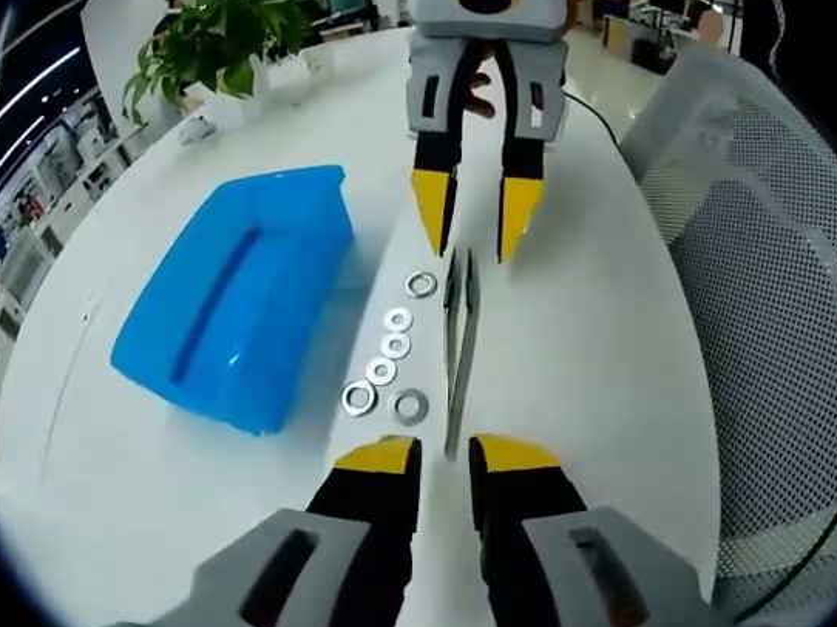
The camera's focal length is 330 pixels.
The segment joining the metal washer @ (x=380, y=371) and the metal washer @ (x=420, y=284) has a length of 6 cm.
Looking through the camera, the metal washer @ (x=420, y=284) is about 20 cm away.
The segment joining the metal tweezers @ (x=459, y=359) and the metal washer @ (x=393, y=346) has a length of 4 cm.
